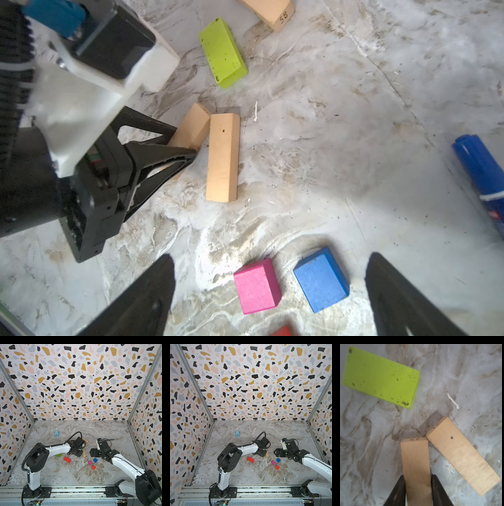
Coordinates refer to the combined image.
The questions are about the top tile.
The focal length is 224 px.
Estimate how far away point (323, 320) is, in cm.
17.0
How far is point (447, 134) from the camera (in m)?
0.155
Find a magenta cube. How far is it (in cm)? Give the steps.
Location: (257, 284)
Edge pixels: (237, 292), (277, 281)
Apparent span = sqrt((277 - 237)^2 + (292 - 281)^2) = 41 px
Physical span ≈ 3.3 cm
Depth = focal length * physical span / apparent span = 224 * 3.3 / 41 = 18.0 cm
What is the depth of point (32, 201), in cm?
12.1
